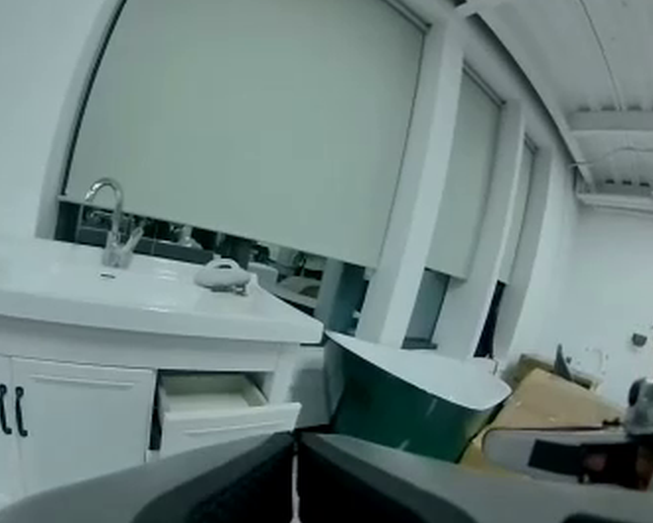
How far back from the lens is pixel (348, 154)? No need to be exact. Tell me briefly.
It's 60 in away.
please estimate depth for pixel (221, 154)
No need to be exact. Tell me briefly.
It's about 47 in away.
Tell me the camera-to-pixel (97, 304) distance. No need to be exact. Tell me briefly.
Close to 17 in.
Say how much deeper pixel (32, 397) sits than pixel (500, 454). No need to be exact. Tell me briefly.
It's 9 in farther away.
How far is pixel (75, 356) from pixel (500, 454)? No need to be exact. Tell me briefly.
My estimate is 26 in.
